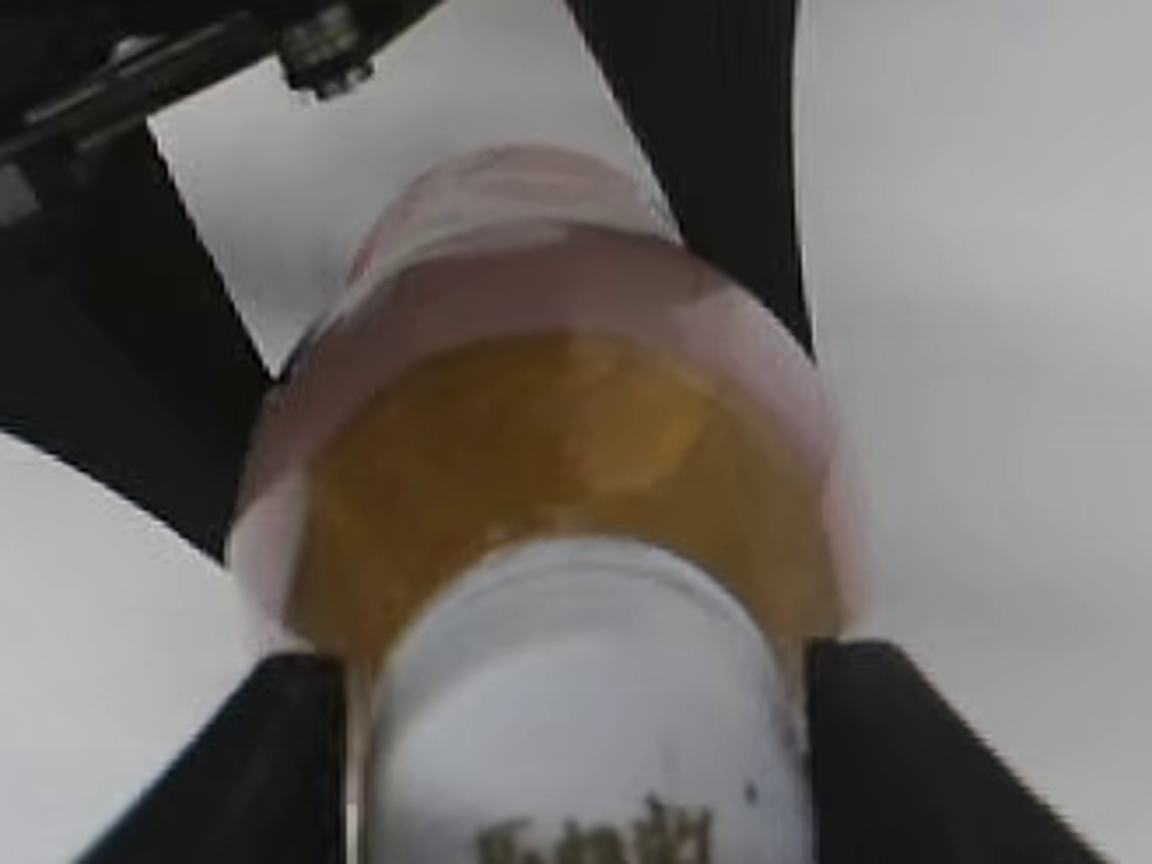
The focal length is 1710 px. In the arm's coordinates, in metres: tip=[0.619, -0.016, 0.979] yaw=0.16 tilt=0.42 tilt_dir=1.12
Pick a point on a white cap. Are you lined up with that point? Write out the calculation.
White cap: at (586, 841)
Spot straight below the gripper: (587, 765)
Error right in the picture: about -0.004 m
Error up in the picture: about 0.001 m
Picture right, in the arm's axes = (cos(yaw), sin(yaw)) = (cos(0.16), sin(0.16)) = (0.987, 0.159)
Picture up, in the arm's axes = (-sin(yaw), cos(yaw)) = (-0.159, 0.987)
Move = error right * picture right + error up * picture up = -0.004 * (0.987, 0.159) + 0.001 * (-0.159, 0.987) = (-0.004, 0.000) m
Goal = tip + move = (0.619, -0.016) + (-0.004, 0.000) = (0.615, -0.016) m
Length of the move = sqrt((-0.004)^2 + 0.000^2) = 0.004 m
Lined up (within 0.02 m)? 0.004 < 0.02, so yes
